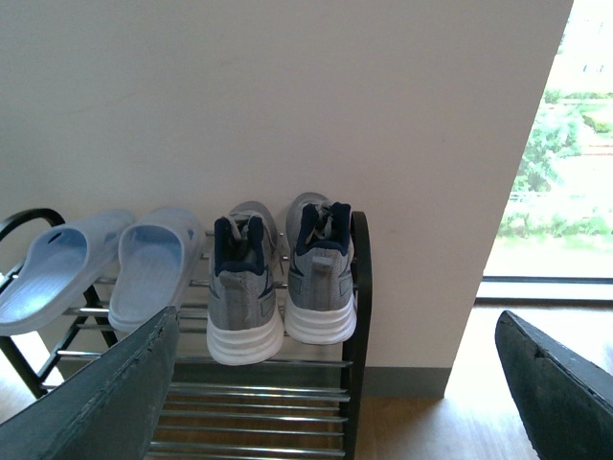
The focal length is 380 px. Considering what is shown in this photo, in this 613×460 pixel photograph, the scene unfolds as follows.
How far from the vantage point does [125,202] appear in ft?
2.029

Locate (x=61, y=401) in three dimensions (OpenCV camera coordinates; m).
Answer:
(-0.043, 0.029, 0.066)

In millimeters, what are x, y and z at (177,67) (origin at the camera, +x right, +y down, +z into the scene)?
(-172, -223, 506)

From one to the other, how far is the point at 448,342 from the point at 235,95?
24.55 inches

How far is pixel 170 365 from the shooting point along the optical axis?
0.093 metres

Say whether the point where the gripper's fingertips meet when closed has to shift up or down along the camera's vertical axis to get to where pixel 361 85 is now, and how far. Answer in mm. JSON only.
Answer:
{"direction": "up", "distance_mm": 223}

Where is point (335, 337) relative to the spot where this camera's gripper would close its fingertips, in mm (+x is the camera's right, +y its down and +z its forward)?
(23, 89, 312)

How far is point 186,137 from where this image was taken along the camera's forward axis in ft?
1.829

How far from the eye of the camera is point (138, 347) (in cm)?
8.0

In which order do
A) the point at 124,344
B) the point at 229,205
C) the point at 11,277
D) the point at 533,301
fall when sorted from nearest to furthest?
1. the point at 124,344
2. the point at 11,277
3. the point at 229,205
4. the point at 533,301

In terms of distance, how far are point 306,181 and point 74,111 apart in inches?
13.74

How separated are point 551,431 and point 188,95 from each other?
21.57 inches

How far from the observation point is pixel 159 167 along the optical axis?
0.583 m

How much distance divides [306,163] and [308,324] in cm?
26.0

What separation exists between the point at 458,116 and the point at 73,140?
0.563m

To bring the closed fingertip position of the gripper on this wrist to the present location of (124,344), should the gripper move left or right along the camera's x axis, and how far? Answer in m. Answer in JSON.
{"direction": "left", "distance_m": 0.047}

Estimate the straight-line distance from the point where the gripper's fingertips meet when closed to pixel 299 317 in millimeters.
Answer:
323

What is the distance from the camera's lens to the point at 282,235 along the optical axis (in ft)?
2.054

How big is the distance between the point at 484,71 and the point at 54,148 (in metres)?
0.627

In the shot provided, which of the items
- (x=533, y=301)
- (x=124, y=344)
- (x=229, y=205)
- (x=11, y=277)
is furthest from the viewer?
(x=533, y=301)

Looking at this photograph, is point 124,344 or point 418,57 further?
point 418,57

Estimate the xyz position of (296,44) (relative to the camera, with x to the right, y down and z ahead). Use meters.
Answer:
(-0.013, -0.243, 0.486)

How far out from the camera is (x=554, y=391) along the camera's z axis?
7.8cm

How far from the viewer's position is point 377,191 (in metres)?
0.593

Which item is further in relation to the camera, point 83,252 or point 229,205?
point 229,205

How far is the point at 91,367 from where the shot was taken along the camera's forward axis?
2.85 inches
